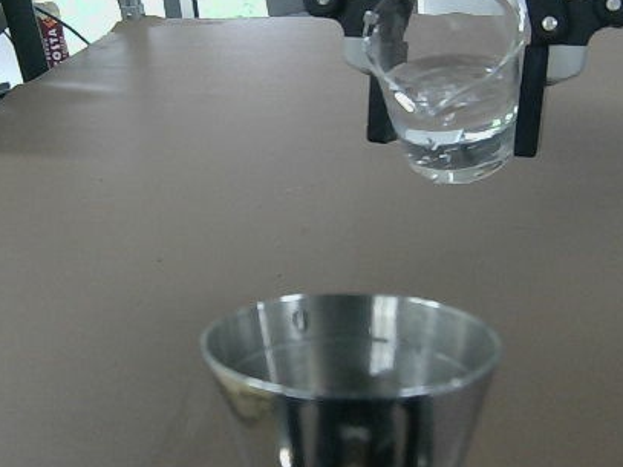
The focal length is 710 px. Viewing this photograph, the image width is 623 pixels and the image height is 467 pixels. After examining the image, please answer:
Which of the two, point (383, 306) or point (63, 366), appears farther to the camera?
point (63, 366)

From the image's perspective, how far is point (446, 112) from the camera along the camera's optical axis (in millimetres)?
253

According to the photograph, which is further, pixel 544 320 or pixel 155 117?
pixel 155 117

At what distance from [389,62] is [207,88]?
0.67 m

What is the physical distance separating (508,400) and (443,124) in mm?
196

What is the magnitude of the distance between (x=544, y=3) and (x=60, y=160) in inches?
22.26

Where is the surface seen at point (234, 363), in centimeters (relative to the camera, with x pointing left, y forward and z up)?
(1.9, 17.3, -3.1)

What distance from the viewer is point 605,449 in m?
0.36

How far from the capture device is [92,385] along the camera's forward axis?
1.374 ft

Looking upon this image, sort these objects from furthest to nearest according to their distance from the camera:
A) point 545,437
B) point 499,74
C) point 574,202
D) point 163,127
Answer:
point 163,127
point 574,202
point 545,437
point 499,74

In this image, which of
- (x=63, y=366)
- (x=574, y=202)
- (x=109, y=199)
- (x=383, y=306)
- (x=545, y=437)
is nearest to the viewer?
(x=383, y=306)

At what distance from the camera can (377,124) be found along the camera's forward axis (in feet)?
0.99

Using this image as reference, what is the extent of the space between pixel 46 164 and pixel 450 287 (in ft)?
1.43

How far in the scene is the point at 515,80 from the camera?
0.27 meters

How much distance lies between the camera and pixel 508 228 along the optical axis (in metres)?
0.55

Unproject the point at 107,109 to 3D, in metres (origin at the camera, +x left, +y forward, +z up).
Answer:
(0.246, 0.846, 0.150)

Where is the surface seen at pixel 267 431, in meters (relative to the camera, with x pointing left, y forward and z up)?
(0.009, 0.144, -0.039)

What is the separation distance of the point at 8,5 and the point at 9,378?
70.1cm

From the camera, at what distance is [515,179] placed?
0.62 meters

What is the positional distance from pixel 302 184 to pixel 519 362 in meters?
0.28

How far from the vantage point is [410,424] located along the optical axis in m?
0.14

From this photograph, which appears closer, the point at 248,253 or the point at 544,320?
the point at 544,320

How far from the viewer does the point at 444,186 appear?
619 mm
